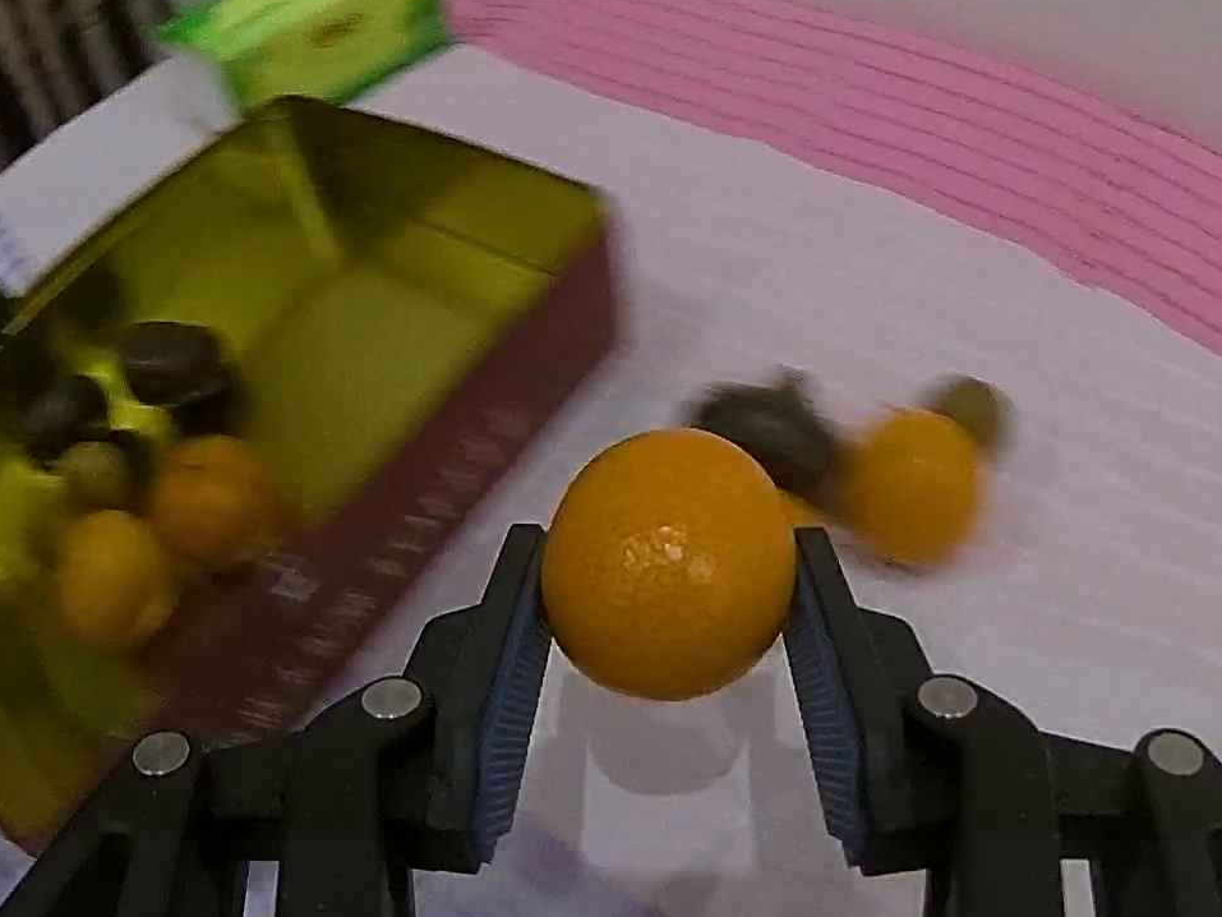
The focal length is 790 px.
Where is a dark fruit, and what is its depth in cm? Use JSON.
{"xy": [773, 424], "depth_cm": 19.1}
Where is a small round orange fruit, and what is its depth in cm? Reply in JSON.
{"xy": [212, 505], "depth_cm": 18.3}
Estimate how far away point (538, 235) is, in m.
0.26
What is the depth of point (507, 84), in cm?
36.9
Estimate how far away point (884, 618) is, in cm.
9.4
